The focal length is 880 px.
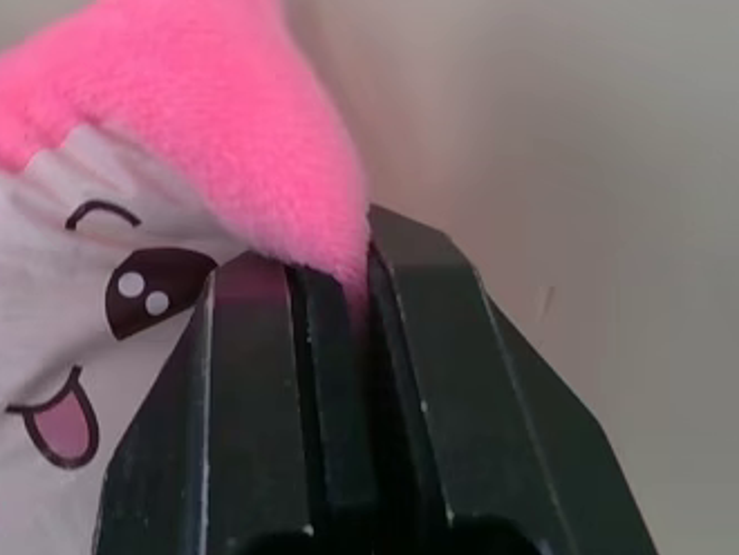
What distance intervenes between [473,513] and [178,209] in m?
0.05

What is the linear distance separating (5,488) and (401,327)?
57mm

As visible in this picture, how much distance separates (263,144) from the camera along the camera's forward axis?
0.271 ft

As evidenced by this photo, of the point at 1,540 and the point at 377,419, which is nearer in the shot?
the point at 377,419

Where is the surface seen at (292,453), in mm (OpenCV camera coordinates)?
(-6, 12, 63)

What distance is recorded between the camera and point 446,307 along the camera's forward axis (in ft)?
0.24

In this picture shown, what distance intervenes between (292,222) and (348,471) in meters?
0.03

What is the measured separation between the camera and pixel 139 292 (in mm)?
99

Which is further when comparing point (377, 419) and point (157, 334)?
point (157, 334)

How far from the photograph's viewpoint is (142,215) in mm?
95

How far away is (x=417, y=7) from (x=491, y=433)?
0.246 ft

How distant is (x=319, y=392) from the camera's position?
0.224 feet

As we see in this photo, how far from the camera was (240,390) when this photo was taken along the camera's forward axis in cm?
6.7

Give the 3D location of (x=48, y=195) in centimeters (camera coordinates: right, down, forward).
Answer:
(-3.7, -0.9, 9.6)

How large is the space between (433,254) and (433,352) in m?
0.01

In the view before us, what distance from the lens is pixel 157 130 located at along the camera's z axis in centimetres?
8.8

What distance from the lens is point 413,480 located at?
0.208 ft

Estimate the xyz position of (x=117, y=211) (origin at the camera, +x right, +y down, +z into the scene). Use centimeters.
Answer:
(-2.8, -0.7, 9.6)

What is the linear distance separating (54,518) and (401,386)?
0.05m

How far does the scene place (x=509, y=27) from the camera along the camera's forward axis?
0.12m
